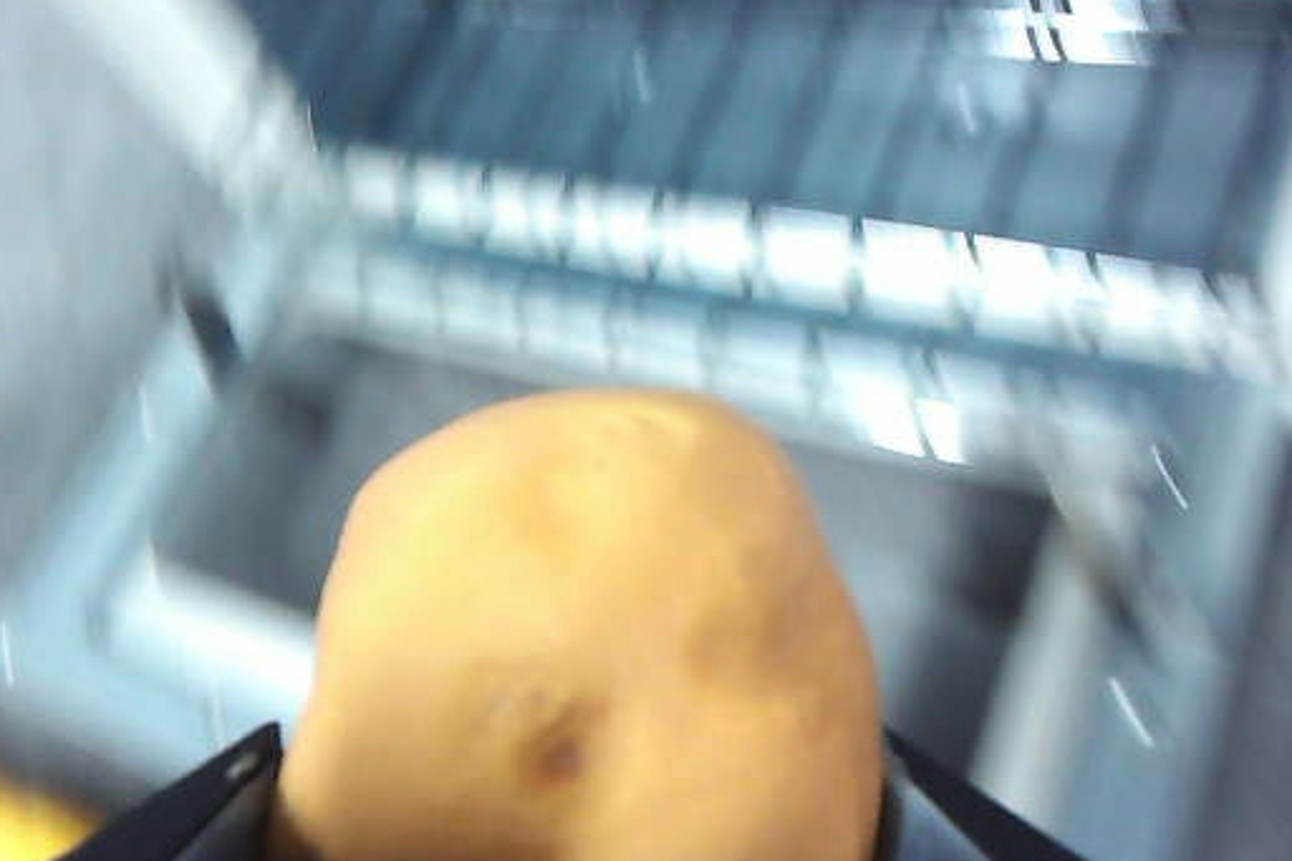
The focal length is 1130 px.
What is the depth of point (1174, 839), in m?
0.243
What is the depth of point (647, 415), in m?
0.104
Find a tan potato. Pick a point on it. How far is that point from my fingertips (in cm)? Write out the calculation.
Where the fingertips would meet: at (569, 751), depth ~ 13.4 cm
Tan potato: at (581, 776), depth ~ 8.8 cm
Ahead = object depth - fingertip depth = 8.8 - 13.4 = -4.6 cm
Right of the fingertips ~ 0.1 cm
Down from the fingertips ~ -0.7 cm
Total distance = sqrt(ahead**2 + right**2 + down**2) = sqrt((-4.6)**2 + 0.1**2 + (-0.7)**2) = 4.7 cm
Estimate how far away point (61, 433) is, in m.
0.408
